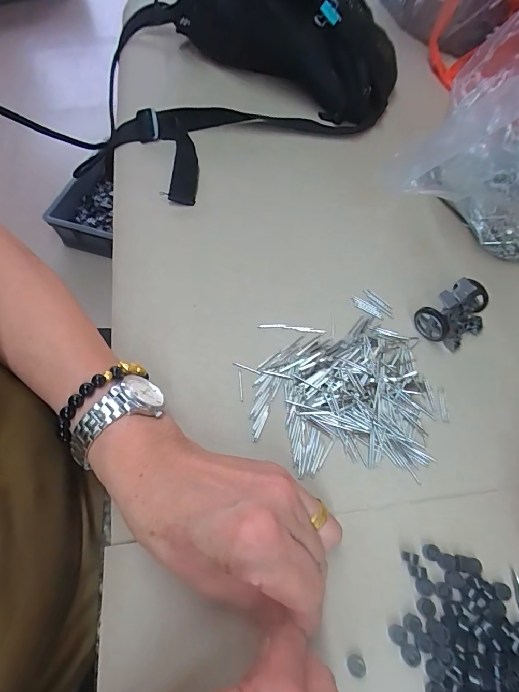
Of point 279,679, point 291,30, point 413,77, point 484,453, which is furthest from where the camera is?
point 413,77

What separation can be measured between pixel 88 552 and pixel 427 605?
0.709ft

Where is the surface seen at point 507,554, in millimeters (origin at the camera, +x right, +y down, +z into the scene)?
(147, 123, 223)

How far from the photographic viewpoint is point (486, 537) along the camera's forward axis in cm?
22.6

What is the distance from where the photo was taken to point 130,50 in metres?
0.476

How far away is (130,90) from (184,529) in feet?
1.871

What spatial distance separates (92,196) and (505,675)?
4.550ft

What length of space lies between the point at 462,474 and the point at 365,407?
0.239ft

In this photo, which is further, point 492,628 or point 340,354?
point 340,354

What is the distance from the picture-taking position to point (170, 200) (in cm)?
34.9

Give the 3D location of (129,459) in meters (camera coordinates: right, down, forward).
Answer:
(-0.069, 0.060, 0.201)

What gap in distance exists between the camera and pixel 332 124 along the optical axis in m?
0.398

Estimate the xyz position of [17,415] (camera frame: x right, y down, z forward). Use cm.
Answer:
(-14.8, 4.2, 23.1)

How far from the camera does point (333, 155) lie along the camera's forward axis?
0.384 meters

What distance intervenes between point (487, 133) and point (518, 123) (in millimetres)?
16

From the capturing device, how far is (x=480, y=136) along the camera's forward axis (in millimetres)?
244

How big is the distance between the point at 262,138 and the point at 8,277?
11.42 inches

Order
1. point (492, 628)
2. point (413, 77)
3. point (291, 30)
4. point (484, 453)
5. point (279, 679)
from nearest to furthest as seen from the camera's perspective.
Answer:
point (279, 679) < point (492, 628) < point (484, 453) < point (291, 30) < point (413, 77)

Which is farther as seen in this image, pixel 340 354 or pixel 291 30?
pixel 291 30

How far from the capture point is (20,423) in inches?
9.02

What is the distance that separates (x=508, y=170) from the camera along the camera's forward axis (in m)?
0.234

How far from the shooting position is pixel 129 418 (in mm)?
214

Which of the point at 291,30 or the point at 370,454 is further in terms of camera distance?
the point at 291,30
